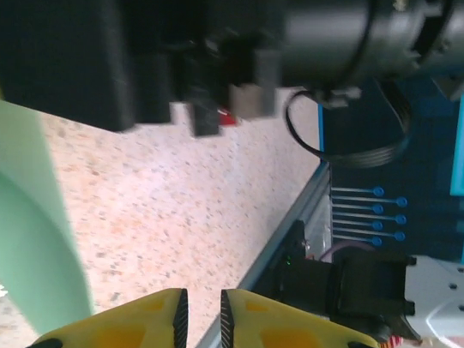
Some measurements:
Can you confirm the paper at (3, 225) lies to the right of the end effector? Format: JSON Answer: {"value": false}
